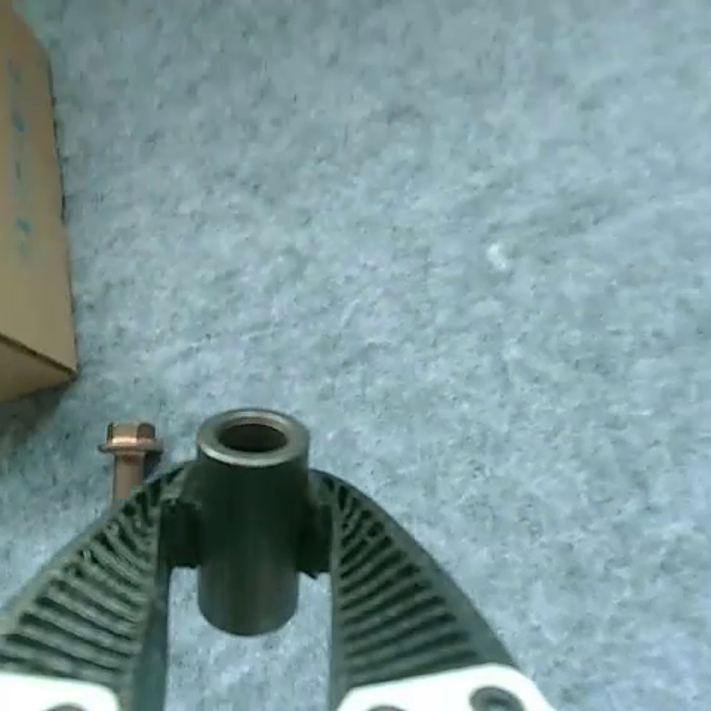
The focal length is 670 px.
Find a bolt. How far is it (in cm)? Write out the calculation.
Pixel: (128, 459)
Opposite edges: (114, 463), (162, 453)
Apparent size = sqrt((162 - 114)**2 + (463 - 453)**2) = 49 px
Actual size ~ 1.6 cm
Distance = focal length * actual size / apparent size = 670 * 1.6 / 49 = 21.9 cm
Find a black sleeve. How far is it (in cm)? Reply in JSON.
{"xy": [248, 571], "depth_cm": 11.0}
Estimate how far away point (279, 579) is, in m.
0.113
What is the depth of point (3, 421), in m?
0.244
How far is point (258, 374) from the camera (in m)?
0.219
